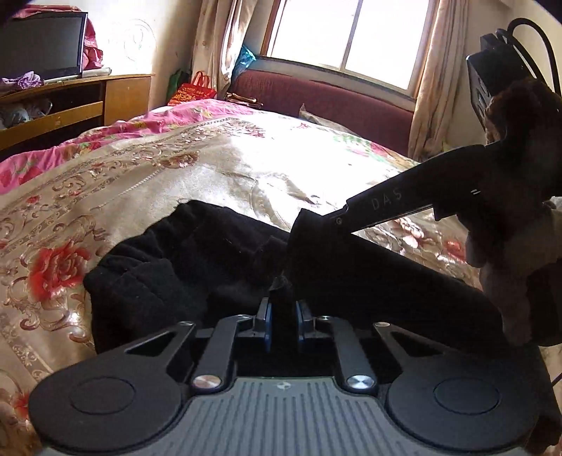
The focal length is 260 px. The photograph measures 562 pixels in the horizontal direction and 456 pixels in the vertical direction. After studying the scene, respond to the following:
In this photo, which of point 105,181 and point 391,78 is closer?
point 105,181

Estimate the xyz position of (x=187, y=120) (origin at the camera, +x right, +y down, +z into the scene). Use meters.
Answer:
(-0.324, -0.430, 0.795)

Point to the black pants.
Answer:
[197,266]

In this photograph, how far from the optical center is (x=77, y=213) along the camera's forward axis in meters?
0.262

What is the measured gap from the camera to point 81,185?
12.31 inches

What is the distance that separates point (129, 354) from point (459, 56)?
2688mm

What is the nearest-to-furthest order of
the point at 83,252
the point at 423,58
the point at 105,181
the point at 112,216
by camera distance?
the point at 83,252
the point at 112,216
the point at 105,181
the point at 423,58

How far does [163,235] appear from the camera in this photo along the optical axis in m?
0.206

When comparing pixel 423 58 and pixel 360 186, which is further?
pixel 423 58

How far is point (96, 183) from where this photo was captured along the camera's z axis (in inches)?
12.75

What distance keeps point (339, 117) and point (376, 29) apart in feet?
3.375

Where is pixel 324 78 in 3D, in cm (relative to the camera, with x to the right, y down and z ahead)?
(36.8, -145.9, 195.9)

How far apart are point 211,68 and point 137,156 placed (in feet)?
6.496

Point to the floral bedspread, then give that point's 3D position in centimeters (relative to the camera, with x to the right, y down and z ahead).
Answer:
(210,164), at (-12.3, -13.8, 42.9)

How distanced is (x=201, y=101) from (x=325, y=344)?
1229mm

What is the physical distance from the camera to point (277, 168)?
0.471 metres

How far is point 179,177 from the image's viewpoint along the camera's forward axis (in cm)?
37.5

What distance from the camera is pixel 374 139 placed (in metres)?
1.983

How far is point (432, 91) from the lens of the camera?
5.500ft
